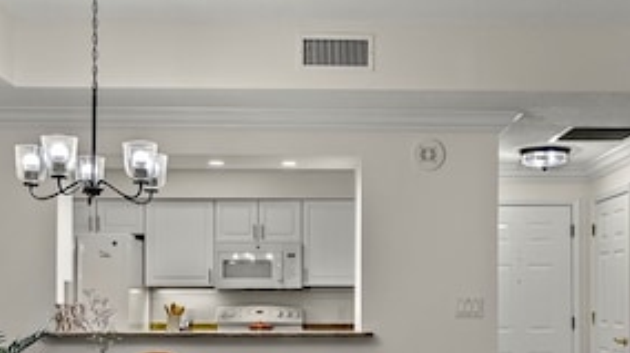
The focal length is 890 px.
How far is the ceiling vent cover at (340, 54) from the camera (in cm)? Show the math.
Edge pixels: (300, 52), (371, 52)
True size ≈ 38.6 cm
Size in pixels = 371 − 300 = 71 px
Distance = focal length × true size / size in pixels = 890 × 38.6 / 71 = 483.9 cm
